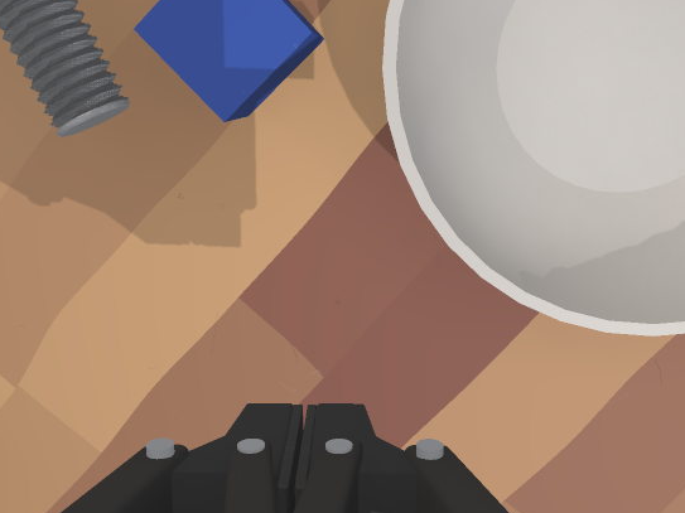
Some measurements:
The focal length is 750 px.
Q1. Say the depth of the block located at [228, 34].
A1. 17.4 cm.

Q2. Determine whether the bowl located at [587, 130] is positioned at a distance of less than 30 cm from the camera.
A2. Yes.

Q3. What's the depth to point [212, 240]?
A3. 21.6 cm.

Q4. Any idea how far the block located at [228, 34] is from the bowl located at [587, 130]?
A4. 9.6 cm.

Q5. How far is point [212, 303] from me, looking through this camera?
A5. 22.1 cm.

